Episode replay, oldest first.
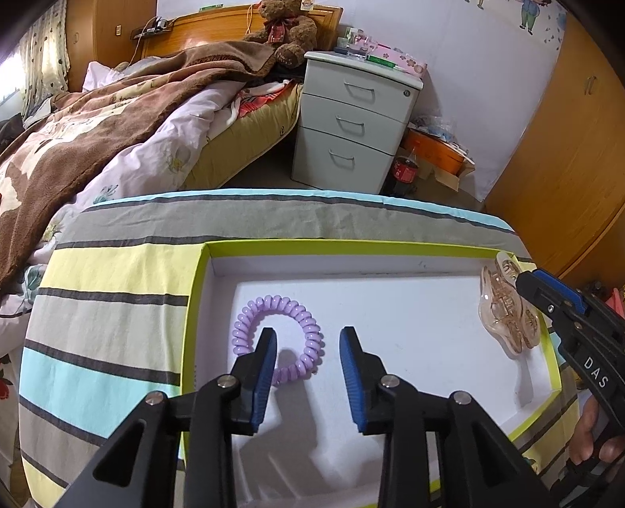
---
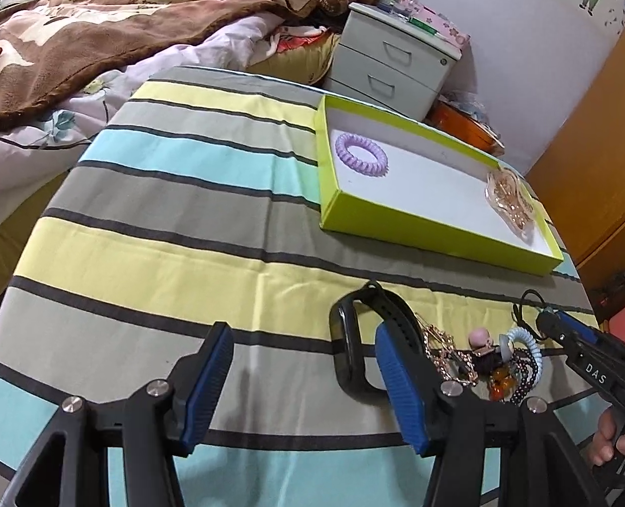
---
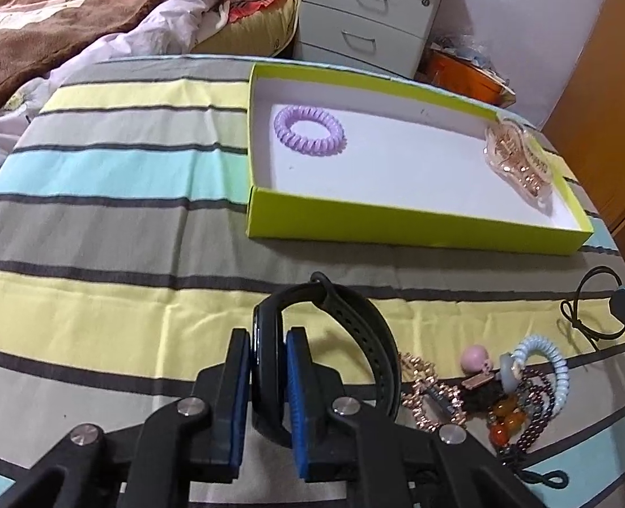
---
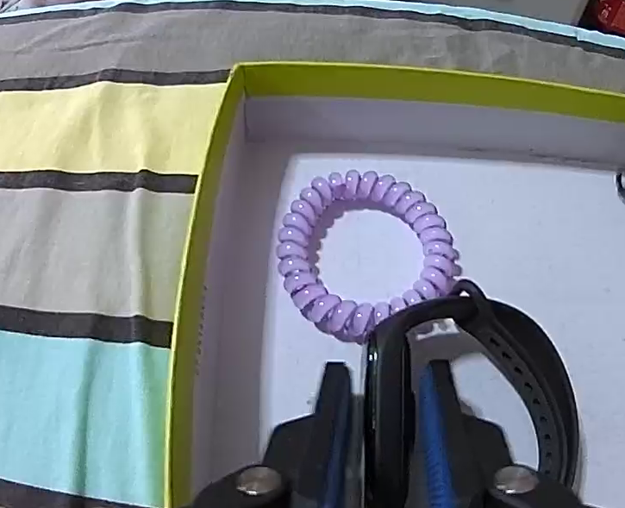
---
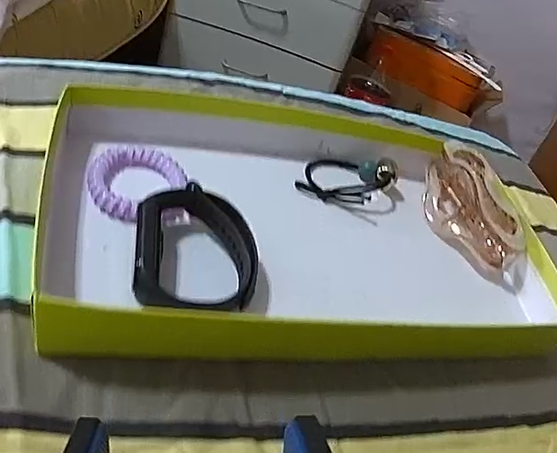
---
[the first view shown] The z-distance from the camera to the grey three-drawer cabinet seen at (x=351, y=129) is 80.4 cm.
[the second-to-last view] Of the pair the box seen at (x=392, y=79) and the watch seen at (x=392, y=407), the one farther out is the box.
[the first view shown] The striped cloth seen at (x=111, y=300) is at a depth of 13.1 cm.
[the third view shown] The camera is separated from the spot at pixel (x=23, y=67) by 32.4 cm.
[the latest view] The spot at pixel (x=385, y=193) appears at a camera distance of 33.5 cm.
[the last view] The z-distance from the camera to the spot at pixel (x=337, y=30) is 99.6 cm.
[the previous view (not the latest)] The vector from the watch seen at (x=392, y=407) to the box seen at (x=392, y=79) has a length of 10.0 cm.
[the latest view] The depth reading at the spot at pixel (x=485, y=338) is 23.8 cm.
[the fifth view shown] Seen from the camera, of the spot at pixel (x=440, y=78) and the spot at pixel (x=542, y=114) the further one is the spot at pixel (x=542, y=114).
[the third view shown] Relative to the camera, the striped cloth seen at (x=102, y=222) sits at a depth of 16.7 cm.
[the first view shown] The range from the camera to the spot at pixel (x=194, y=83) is 48.1 cm.
